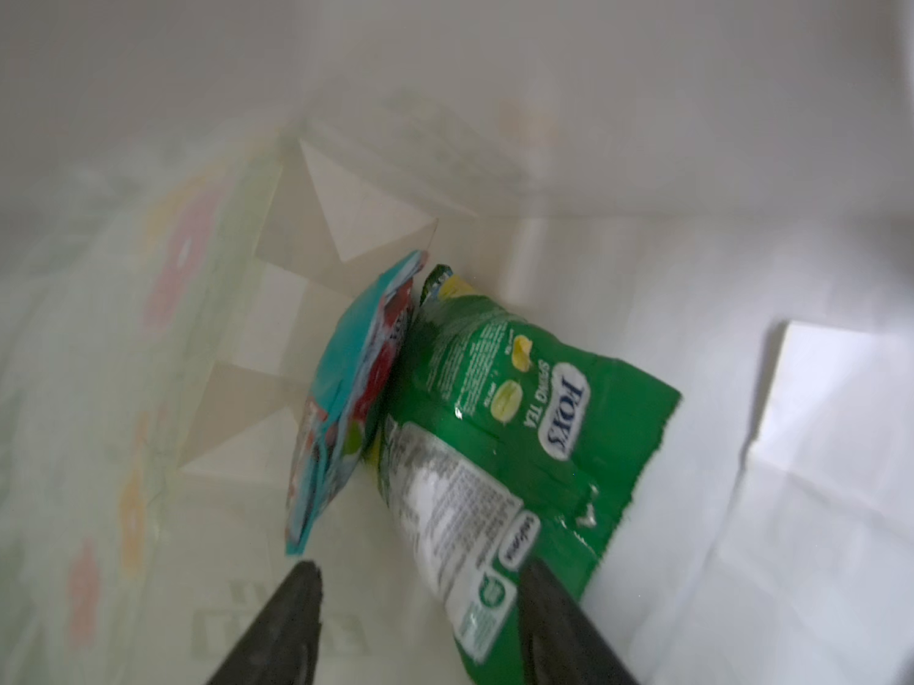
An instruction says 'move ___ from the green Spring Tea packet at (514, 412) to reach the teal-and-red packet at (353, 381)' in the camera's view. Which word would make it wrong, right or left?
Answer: right
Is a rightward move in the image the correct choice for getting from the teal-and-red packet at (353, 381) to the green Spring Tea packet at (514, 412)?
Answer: yes
